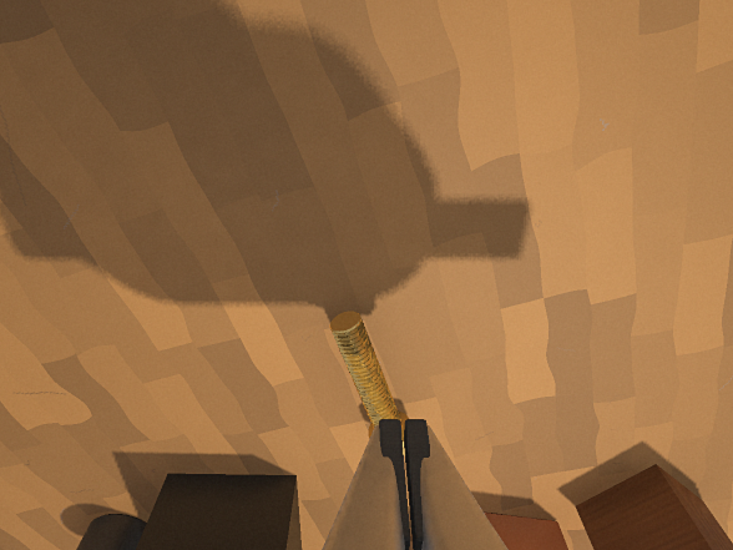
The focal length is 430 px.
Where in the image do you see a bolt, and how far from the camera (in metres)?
(365,369), 0.131 metres

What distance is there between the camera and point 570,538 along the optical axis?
204 mm

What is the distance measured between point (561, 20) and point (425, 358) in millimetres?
101

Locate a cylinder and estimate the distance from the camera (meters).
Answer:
(109, 541), 0.180 meters

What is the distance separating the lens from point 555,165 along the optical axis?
111mm

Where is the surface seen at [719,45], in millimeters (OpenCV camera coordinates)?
(80, -52, 97)

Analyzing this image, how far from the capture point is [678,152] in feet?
0.36

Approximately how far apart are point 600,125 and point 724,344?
0.09 m

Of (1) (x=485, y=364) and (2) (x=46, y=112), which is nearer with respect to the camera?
(2) (x=46, y=112)

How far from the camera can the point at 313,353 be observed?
0.14 m

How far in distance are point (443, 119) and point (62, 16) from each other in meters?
0.09

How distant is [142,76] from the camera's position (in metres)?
0.10

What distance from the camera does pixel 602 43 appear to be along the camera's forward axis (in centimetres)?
9.7

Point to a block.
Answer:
(223,523)

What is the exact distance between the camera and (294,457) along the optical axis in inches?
6.75

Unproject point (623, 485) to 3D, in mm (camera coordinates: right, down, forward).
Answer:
(106, 87, 180)

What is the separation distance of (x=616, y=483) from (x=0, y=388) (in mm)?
238

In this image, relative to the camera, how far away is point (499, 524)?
18.8cm

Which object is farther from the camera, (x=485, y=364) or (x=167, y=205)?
(x=485, y=364)
